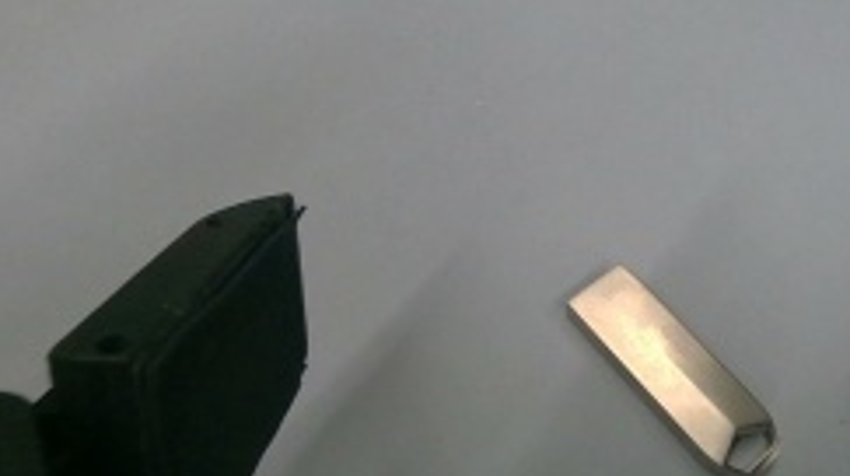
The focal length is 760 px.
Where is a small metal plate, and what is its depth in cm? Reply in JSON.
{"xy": [711, 407], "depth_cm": 11.6}
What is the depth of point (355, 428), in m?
0.116
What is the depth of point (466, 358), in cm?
12.3
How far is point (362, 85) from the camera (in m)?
0.153
